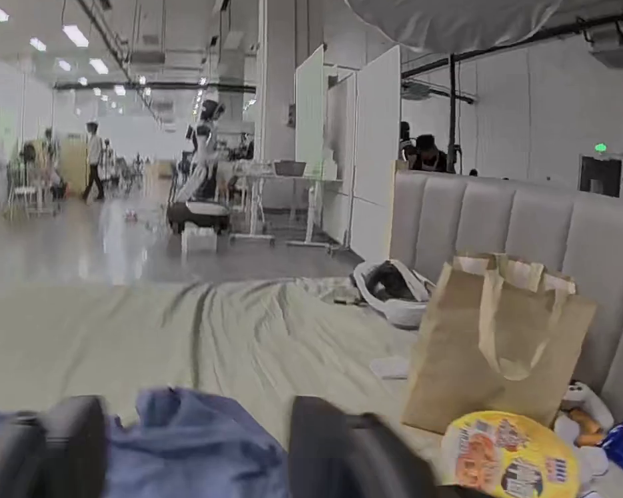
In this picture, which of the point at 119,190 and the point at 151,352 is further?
the point at 119,190

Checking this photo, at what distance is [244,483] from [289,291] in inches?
28.02

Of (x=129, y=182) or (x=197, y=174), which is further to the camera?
(x=129, y=182)

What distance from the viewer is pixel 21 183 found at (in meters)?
4.87

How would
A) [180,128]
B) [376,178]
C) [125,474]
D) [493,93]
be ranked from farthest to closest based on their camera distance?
[493,93] → [180,128] → [376,178] → [125,474]

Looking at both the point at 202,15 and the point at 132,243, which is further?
the point at 202,15

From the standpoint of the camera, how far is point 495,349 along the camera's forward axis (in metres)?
0.38

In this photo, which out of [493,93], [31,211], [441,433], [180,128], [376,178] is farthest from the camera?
[493,93]

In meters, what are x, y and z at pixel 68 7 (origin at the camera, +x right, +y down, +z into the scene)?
(-4.173, -4.639, 5.083)

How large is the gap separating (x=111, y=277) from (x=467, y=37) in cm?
275.7

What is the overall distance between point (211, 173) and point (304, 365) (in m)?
3.81

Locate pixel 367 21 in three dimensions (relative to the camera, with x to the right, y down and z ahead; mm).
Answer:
(238, -760, 1163)

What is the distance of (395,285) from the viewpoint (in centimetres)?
101.5

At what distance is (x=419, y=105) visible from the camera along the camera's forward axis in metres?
8.75

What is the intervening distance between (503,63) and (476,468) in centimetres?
885.1

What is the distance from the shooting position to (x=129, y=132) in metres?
6.39

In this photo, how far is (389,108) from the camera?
2845 millimetres

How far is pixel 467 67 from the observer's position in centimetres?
818.9

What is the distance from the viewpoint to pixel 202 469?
14.94 inches

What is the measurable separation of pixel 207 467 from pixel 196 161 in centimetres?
406.2

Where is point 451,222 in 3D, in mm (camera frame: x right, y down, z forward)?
(365, -66, 955)

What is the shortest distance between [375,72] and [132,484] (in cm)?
332.9

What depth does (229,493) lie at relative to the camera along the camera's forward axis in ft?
1.17
